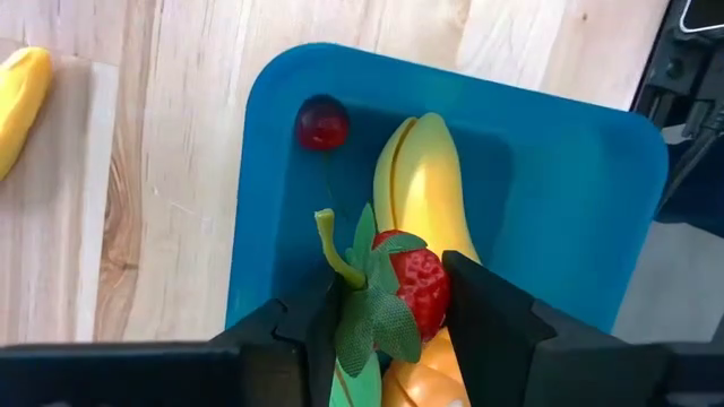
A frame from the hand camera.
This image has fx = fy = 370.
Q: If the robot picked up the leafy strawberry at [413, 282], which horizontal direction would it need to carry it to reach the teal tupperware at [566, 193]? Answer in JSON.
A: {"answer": "right"}
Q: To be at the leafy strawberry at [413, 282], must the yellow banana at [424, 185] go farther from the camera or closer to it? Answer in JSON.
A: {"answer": "closer"}
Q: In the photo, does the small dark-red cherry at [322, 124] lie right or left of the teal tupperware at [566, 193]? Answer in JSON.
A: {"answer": "left"}
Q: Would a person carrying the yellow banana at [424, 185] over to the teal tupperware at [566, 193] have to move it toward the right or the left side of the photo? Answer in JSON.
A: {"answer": "right"}
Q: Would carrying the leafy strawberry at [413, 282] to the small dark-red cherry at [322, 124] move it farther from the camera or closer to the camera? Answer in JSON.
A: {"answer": "farther"}
